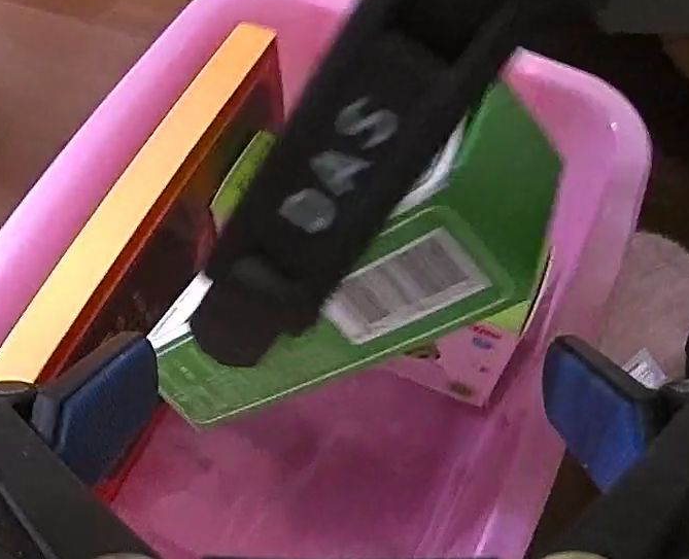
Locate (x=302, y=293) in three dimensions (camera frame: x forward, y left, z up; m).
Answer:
(0.111, 0.006, -0.002)

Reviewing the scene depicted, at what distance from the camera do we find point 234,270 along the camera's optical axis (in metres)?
0.113

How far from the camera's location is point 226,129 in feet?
0.886

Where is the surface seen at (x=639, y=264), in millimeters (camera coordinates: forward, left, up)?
(512, -206, 7)

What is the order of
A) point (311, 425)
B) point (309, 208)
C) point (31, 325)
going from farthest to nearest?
1. point (311, 425)
2. point (31, 325)
3. point (309, 208)

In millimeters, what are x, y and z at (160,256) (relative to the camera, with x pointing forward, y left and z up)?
(260, 63, 7)

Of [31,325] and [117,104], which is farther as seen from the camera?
[117,104]

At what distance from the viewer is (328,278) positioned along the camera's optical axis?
10.8 centimetres

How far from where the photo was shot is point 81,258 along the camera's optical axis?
0.231 m

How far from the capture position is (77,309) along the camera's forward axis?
0.735 feet

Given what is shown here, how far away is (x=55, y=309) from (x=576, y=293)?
0.156 metres

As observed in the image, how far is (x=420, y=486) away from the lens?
1.029ft

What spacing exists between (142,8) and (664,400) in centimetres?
74.1

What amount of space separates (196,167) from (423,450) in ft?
0.501

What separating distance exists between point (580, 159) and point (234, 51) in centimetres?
13.2

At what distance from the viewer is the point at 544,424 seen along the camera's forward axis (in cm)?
20.0

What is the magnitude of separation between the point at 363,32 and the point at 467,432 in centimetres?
25.8

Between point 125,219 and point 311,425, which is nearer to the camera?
point 125,219

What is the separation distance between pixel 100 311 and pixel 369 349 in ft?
0.344

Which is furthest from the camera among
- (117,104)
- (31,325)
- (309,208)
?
(117,104)

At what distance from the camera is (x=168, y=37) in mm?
267

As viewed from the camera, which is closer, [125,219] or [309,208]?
[309,208]

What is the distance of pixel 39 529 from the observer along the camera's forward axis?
6.9 cm
